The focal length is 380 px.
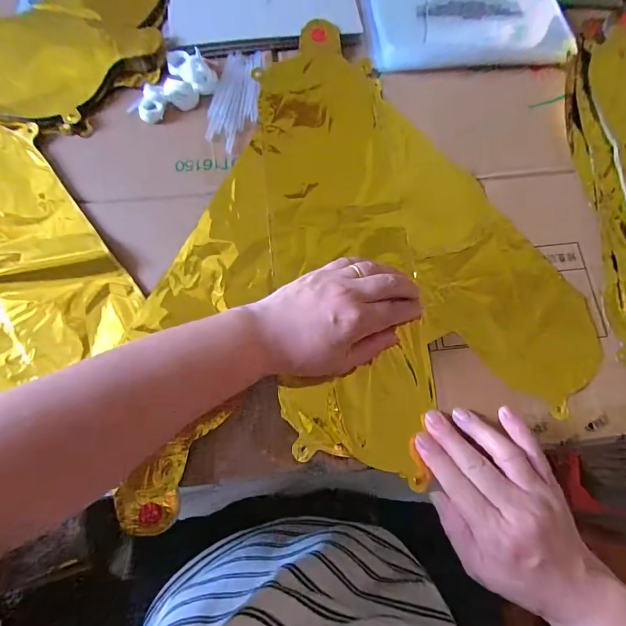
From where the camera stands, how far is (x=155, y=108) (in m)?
0.376

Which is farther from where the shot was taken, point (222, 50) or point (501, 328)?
point (222, 50)

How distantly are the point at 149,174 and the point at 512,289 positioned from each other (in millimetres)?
354

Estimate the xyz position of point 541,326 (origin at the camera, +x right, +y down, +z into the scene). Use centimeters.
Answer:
(19.6, 1.2, 32.4)

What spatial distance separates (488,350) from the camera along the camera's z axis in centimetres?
32.0

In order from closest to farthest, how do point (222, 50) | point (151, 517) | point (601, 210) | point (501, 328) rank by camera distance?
point (151, 517), point (501, 328), point (601, 210), point (222, 50)

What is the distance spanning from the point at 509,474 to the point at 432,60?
41.0 cm

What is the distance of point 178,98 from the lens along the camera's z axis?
14.80 inches

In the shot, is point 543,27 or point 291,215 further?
point 543,27

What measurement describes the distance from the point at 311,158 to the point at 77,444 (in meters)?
0.302

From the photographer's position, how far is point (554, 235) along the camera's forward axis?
0.353 meters

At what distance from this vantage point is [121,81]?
387 millimetres

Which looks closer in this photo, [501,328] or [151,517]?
[151,517]

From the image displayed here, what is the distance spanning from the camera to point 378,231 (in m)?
0.350

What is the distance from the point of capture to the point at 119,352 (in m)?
0.234

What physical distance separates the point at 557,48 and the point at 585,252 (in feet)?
0.755

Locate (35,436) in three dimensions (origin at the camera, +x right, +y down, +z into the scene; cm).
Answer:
(-15.0, 6.6, 20.3)

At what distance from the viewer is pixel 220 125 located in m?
0.379

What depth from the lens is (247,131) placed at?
1.234 feet

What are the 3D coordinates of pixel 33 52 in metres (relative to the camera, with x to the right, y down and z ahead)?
(-0.294, -0.274, 0.397)

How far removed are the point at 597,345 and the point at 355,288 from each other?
222 mm

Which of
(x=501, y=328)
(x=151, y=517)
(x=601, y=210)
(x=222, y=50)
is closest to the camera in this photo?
(x=151, y=517)

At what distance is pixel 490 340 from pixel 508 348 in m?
0.016
